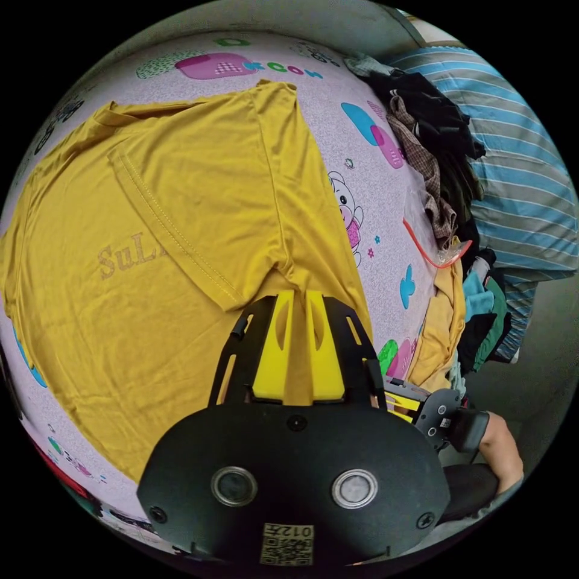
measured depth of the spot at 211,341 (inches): 7.1
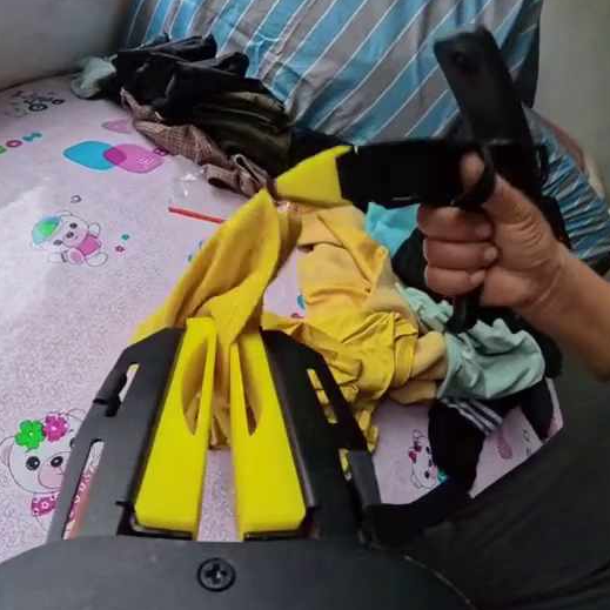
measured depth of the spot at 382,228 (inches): 36.5
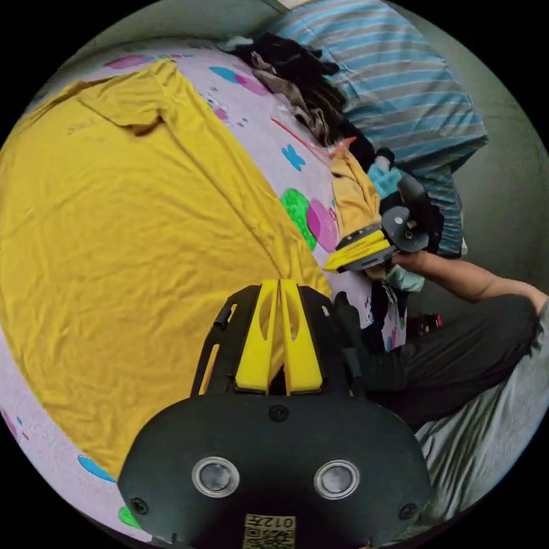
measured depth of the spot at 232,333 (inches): 3.2
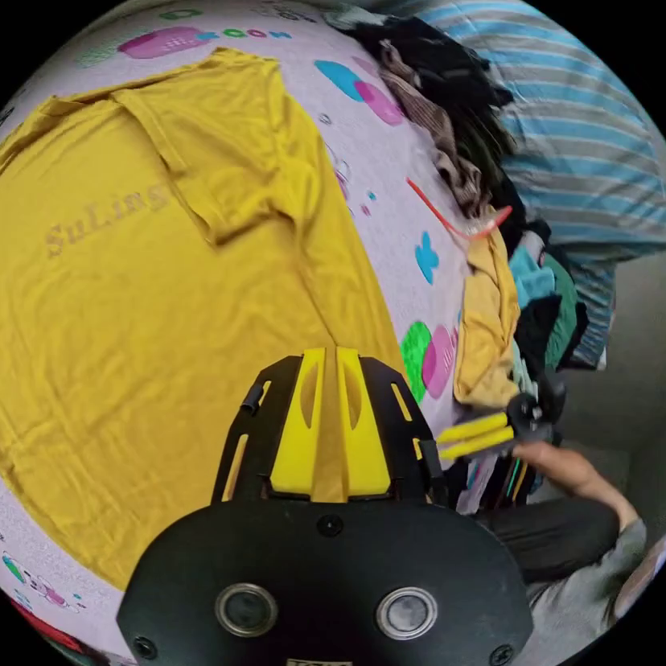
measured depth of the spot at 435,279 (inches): 18.8
